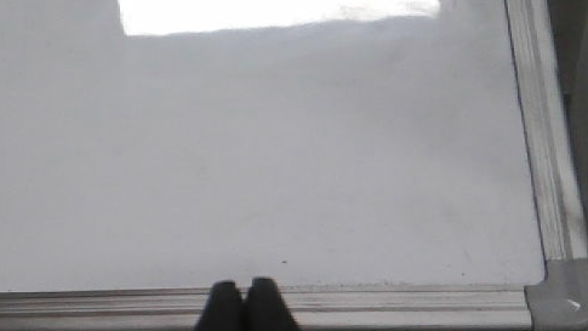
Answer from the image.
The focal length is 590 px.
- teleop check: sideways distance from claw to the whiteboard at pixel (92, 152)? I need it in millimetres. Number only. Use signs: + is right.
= -72
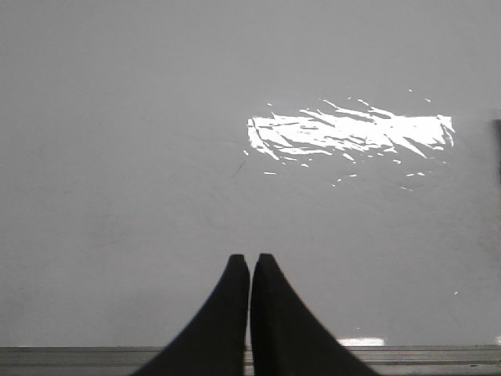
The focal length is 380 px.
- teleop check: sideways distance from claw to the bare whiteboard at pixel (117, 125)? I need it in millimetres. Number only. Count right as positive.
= -98
